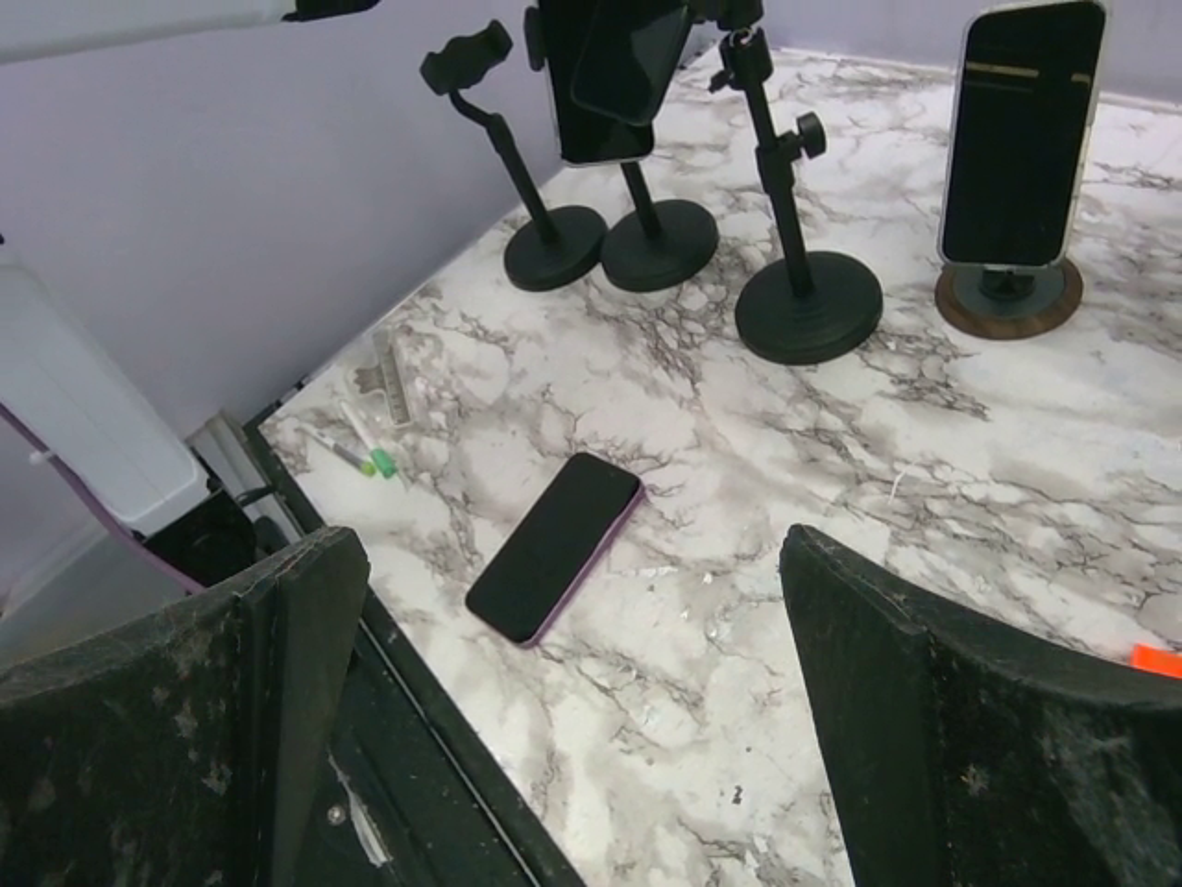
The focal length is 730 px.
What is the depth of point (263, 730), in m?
0.104
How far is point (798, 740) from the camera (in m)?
0.400
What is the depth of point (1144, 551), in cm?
39.4
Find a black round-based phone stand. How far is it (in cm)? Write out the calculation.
Location: (798, 331)
Edge pixels: (737, 327), (881, 291)
Size in pixels = √((881 − 737)² + (327 − 291)²) = 148 px
Real size ≈ 11.0 cm
Distance from the camera = focal length × real size ÷ size in pixels = 730 × 11.0 ÷ 148 = 54.3 cm
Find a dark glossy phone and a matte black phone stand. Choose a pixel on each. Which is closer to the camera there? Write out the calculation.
Dark glossy phone: pixel (584, 507), depth ≈ 53.3 cm
Matte black phone stand: pixel (551, 250), depth ≈ 71.9 cm
Depths: 53.3 < 71.9
Answer: dark glossy phone
